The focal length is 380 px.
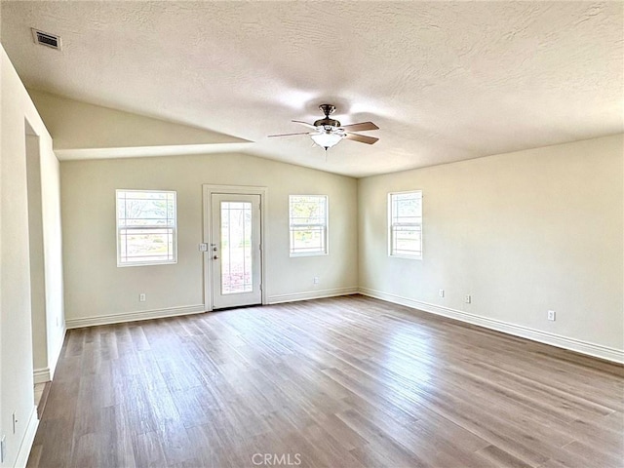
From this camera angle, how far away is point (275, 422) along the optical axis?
2752 millimetres

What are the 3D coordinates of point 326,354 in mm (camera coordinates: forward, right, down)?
(4180, 157, 1333)

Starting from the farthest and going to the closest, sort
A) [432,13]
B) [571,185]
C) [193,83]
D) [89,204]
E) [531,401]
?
[89,204]
[571,185]
[193,83]
[531,401]
[432,13]

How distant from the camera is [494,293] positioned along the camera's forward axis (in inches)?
202

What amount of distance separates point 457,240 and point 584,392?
2.75 m

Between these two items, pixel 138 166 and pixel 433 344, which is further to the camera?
pixel 138 166

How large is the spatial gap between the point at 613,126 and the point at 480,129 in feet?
3.90

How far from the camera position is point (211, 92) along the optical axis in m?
3.79

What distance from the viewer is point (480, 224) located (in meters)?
5.31

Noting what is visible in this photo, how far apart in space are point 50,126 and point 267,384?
381cm

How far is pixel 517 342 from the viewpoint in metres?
4.54

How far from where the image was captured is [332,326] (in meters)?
5.34

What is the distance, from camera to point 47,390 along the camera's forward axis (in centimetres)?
331

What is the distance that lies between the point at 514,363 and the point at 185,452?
3227 mm

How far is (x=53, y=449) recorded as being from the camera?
2441 mm

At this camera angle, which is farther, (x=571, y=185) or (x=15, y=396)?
(x=571, y=185)

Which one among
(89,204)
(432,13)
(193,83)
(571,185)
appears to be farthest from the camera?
(89,204)

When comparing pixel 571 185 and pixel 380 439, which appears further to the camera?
pixel 571 185

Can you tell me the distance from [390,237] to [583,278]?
319 centimetres

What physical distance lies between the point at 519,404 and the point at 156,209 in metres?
5.29

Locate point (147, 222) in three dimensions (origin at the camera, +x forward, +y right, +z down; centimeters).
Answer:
(582, -254, -17)

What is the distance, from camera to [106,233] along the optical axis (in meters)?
5.50

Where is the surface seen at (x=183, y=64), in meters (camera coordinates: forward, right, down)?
(3.21, -1.09, -1.44)
